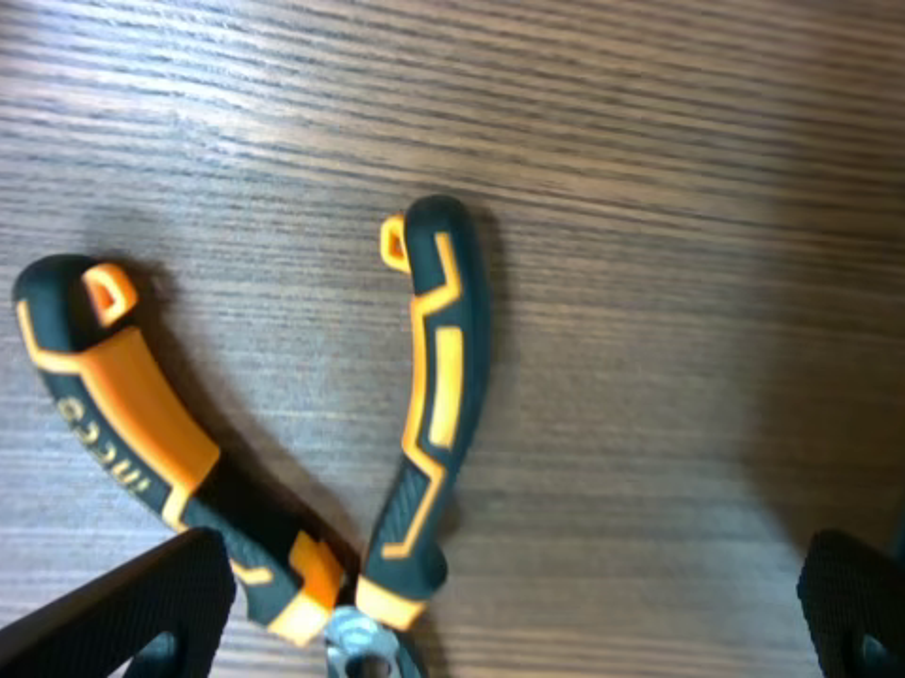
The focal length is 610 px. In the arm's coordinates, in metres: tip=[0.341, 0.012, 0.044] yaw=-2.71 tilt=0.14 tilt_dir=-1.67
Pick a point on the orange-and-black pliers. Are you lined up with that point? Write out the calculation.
Orange-and-black pliers: pixel (313, 599)
Going straight down, the gripper lands at: (501, 400)
Error right in the picture ~ -0.045 m
Error up in the picture ~ -0.042 m
Picture right, in the arm's axes = (cos(yaw), sin(yaw)) = (cos(-2.71), sin(-2.71)) = (-0.908, -0.418)
Picture up, in the arm's axes = (-sin(yaw), cos(yaw)) = (0.418, -0.908)
Move = error right * picture right + error up * picture up = -0.045 * (-0.908, -0.418) + (-0.042) * (0.418, -0.908) = (0.023, 0.057) m
Target = tip + move = (0.341, 0.012) + (0.023, 0.057) = (0.364, 0.069) m
Length of the move = sqrt(0.023**2 + 0.057**2) = 0.061 m
Lined up (within 0.02 m)? 0.061 >= 0.02, so no
